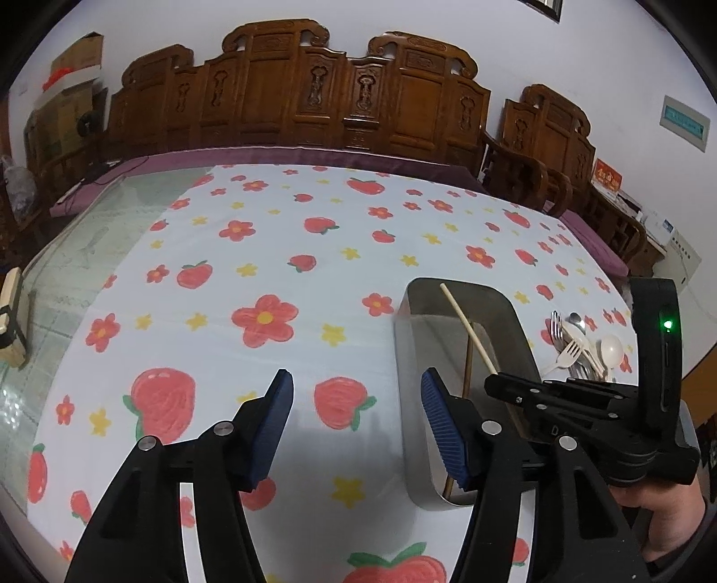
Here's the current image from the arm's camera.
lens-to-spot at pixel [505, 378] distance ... 188mm.
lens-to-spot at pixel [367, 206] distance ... 473mm.
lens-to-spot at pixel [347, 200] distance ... 480mm.
